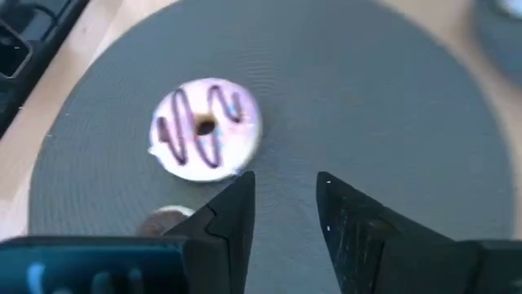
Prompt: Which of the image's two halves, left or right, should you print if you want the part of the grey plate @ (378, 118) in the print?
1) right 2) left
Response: 1

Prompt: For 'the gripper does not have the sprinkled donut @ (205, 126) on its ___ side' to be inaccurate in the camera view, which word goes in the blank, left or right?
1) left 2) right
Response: 1

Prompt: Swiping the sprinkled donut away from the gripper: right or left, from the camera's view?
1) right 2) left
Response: 2

